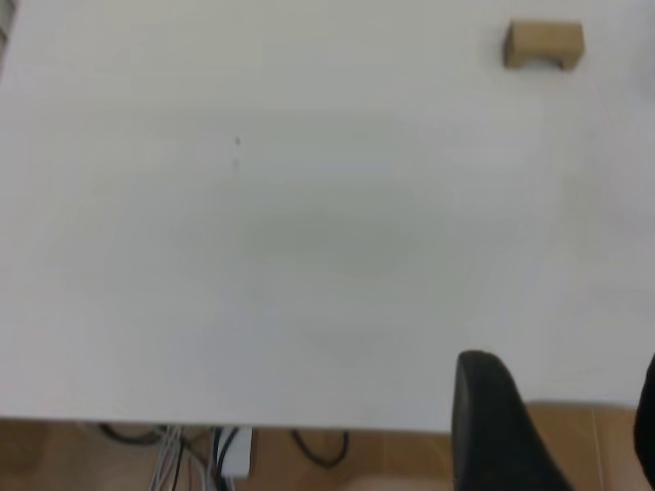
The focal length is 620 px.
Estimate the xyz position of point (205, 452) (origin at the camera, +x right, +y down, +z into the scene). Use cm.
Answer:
(-25.4, 39.5, 124.4)

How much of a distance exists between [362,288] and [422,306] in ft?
0.15

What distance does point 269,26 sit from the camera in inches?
22.46

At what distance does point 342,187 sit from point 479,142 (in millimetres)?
122

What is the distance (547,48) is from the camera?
525mm

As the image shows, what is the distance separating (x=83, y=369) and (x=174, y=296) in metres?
0.08

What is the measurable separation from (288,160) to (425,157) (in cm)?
11.4

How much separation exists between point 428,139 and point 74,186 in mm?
294

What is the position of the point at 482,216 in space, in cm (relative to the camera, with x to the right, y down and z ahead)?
(11.9, -2.9, 50.3)

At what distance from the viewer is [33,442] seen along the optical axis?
49.61 inches

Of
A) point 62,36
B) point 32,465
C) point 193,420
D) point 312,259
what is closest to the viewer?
point 193,420

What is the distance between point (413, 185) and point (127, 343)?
0.837 feet

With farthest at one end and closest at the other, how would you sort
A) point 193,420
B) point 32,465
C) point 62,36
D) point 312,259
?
point 32,465 > point 62,36 > point 312,259 > point 193,420

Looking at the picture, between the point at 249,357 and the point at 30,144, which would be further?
the point at 30,144

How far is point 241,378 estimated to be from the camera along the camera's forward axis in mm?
459

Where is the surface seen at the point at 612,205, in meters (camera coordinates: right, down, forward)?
(0.223, -0.038, 0.506)

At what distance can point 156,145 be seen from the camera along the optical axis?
0.53 meters

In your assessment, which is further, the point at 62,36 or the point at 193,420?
the point at 62,36

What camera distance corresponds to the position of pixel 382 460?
1.25 metres

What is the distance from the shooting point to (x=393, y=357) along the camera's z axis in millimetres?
463

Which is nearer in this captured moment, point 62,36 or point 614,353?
point 614,353

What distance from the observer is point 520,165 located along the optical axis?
20.46 inches

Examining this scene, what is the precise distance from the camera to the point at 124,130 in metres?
0.53
